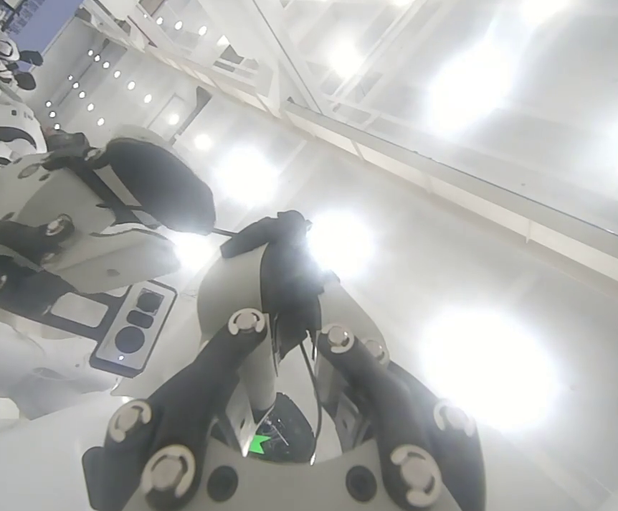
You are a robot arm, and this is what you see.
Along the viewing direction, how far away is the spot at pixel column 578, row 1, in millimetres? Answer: 3219 millimetres
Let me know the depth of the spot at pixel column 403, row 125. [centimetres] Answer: 427.2 centimetres
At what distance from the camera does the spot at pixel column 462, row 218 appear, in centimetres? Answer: 386.2 centimetres
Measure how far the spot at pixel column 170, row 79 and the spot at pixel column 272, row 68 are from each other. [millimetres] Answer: 2213 millimetres
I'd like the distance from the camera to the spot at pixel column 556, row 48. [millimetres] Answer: 3283 millimetres
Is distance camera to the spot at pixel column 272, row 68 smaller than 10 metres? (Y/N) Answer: Y
